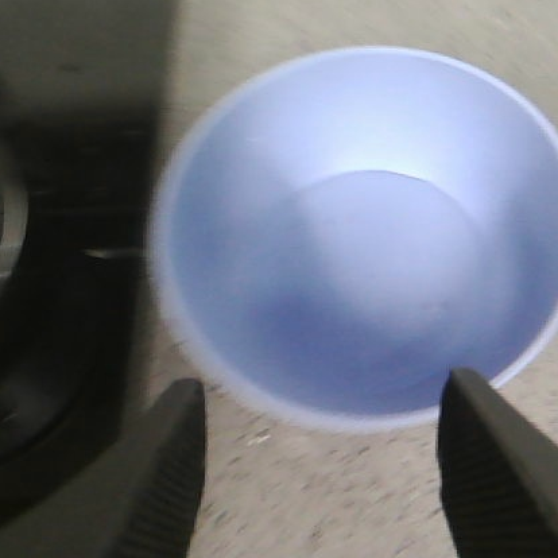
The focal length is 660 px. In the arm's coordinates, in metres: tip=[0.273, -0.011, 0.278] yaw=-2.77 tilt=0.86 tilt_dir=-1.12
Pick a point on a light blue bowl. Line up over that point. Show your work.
Light blue bowl: pixel (371, 223)
Going straight down, the gripper lands at: (373, 519)
Error right in the picture ~ 0.008 m
Error up in the picture ~ 0.122 m
Picture right, in the arm's axes = (cos(yaw), sin(yaw)) = (cos(-2.77), sin(-2.77)) = (-0.932, -0.363)
Picture up, in the arm's axes = (-sin(yaw), cos(yaw)) = (0.363, -0.932)
Move = error right * picture right + error up * picture up = 0.008 * (-0.932, -0.363) + 0.122 * (0.363, -0.932) = (0.037, -0.117) m
Goal = tip + move = (0.273, -0.011) + (0.037, -0.117) = (0.310, -0.128) m
Length of the move = sqrt(0.037**2 + (-0.117)**2) = 0.123 m
Lined up before the move (within 0.02 m)? 0.123 >= 0.02, so no
